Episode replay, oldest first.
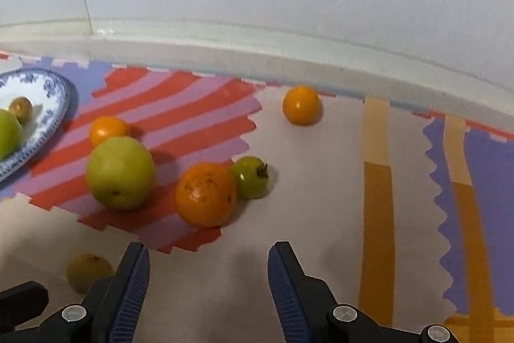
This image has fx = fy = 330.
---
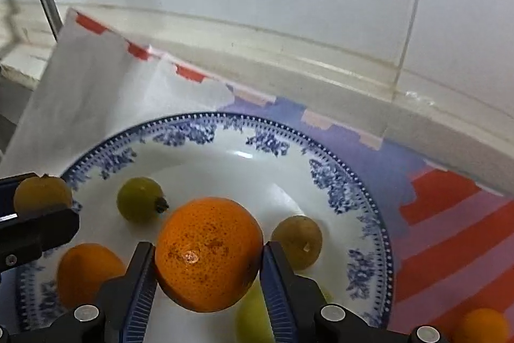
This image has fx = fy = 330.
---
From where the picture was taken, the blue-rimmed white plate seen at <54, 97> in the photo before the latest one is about 32.5cm away.
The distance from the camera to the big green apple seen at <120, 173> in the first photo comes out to 20.7cm.
